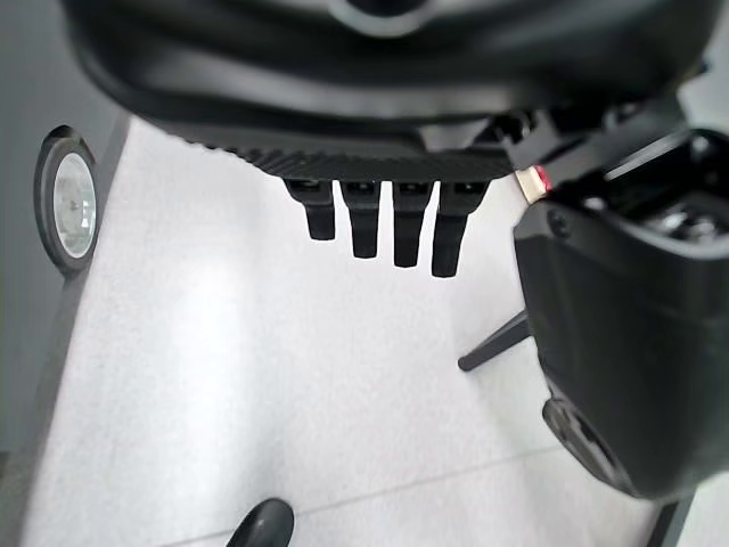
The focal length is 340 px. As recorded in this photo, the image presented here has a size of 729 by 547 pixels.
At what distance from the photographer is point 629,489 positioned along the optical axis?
0.073 meters

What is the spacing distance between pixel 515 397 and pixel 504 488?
152 millimetres

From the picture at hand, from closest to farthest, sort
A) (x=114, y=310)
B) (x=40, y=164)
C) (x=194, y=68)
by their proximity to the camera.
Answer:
(x=194, y=68) < (x=40, y=164) < (x=114, y=310)

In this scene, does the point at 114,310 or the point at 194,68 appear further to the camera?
the point at 114,310

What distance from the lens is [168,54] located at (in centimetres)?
4.6

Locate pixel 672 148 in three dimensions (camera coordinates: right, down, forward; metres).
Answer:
(0.045, -0.021, 0.052)

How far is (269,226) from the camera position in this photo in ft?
2.102

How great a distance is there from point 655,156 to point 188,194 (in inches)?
27.23

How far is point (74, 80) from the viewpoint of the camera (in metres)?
0.396

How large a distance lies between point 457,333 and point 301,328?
292 millimetres

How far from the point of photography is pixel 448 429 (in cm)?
55.7

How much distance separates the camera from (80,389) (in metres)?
0.431

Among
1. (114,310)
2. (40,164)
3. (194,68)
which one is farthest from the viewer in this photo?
(114,310)

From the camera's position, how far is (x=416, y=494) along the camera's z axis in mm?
500

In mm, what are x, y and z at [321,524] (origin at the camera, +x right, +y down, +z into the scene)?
(-75, 313, 452)

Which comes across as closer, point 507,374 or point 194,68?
point 194,68

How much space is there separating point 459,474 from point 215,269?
50.2 cm

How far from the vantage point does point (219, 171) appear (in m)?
0.664

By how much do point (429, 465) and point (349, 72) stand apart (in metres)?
0.569

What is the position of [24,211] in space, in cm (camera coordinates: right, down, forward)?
(-33.0, -6.8, 32.0)

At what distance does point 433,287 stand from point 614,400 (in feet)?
2.081

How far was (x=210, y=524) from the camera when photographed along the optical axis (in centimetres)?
41.5

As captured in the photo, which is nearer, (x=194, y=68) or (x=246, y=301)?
(x=194, y=68)
